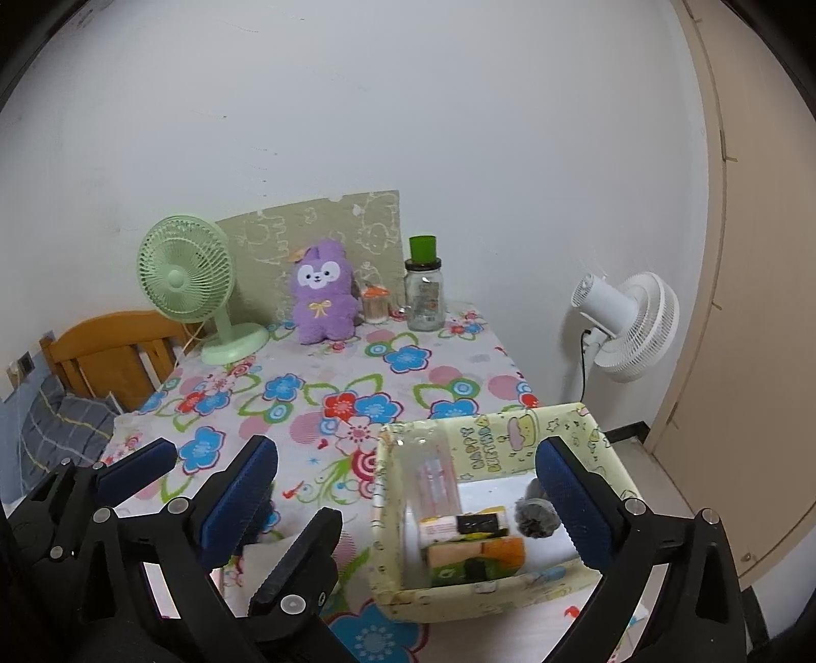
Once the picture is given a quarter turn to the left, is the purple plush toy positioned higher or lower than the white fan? lower
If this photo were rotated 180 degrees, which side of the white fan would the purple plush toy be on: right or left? right
